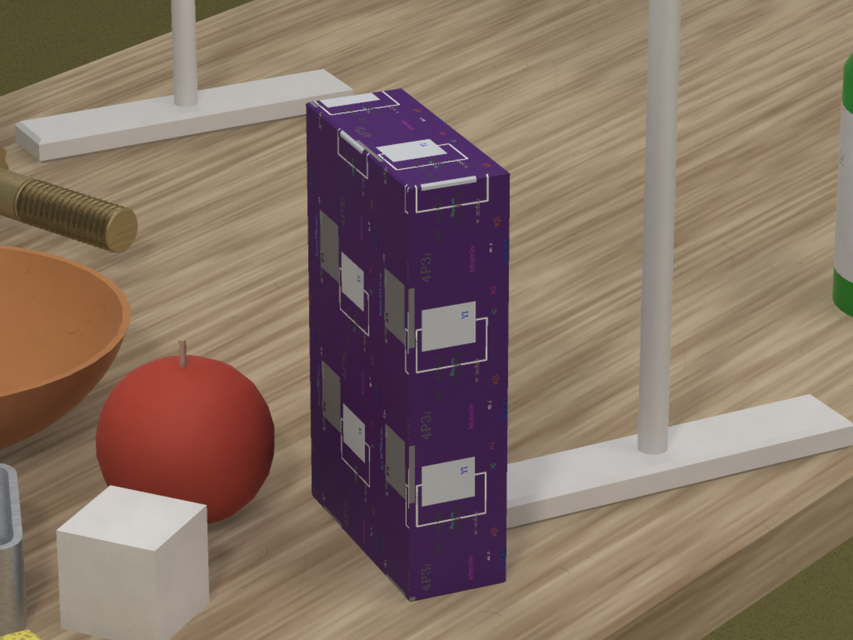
In camera coordinates, the bolt at (x=65, y=211) has a depth of 146 centimeters.
The scene depth at point (x=413, y=337) is 116 centimeters.
From where the picture was taken, the block at (x=132, y=566) is about 116 centimeters away.
In this image, the depth of point (x=235, y=8) is roughly 180 centimeters.
